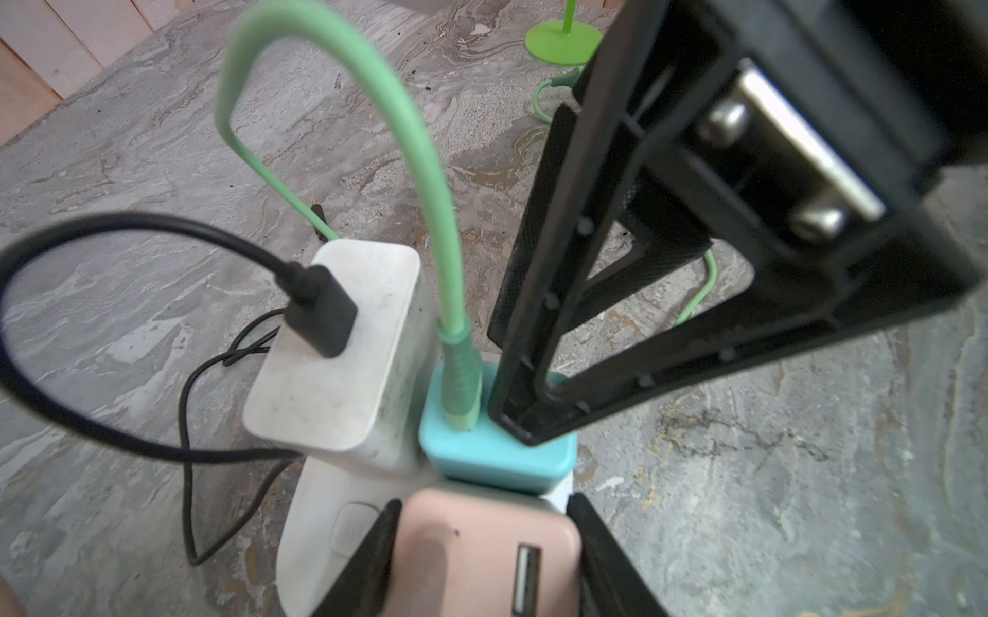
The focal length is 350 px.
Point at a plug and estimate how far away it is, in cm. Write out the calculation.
Pixel: (320, 315)
Edge pixels: (294, 330), (338, 284)
Apparent span = sqrt((338 - 294)**2 + (330 - 284)**2) = 64 px
Actual span ~ 1.3 cm
Distance = focal length * actual span / apparent span = 350 * 1.3 / 64 = 7.1 cm
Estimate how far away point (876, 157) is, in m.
0.048
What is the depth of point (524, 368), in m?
0.080
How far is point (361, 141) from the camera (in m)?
0.260
